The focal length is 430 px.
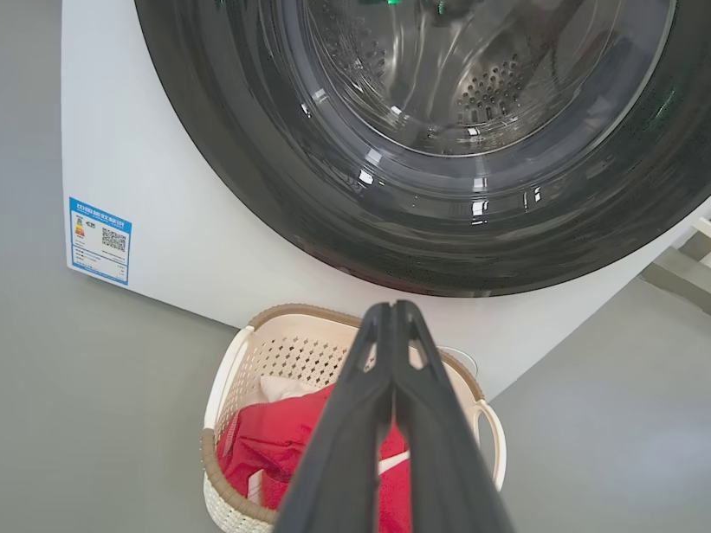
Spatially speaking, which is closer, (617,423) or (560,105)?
(560,105)

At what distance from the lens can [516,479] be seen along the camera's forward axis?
0.567 m

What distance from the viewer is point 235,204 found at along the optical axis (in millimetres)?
425

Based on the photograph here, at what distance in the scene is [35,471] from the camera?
0.405 m

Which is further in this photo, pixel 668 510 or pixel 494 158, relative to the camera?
pixel 668 510

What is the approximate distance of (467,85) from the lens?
34.2cm

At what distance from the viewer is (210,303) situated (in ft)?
1.755

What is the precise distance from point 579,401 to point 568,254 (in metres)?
0.496

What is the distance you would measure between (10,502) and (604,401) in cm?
84.2

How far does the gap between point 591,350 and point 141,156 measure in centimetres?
87.3

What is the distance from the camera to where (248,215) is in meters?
0.431

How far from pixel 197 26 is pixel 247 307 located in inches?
12.56

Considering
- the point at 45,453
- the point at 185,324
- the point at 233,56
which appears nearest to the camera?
the point at 233,56

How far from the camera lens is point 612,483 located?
62.3 centimetres

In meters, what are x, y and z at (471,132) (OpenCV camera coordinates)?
(0.104, -0.120, 0.367)

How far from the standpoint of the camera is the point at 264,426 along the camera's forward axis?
0.434 metres

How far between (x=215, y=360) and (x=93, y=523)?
192mm

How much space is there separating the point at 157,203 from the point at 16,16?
2.183 ft

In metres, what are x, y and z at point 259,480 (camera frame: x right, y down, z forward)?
(-0.088, 0.200, 0.419)

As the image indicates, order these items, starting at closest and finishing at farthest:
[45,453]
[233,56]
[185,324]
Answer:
[233,56] < [45,453] < [185,324]

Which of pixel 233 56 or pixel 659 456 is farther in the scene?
pixel 659 456

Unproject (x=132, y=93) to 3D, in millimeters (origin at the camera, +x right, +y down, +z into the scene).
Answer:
(-184, -144, 362)

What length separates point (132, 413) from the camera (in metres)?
0.469
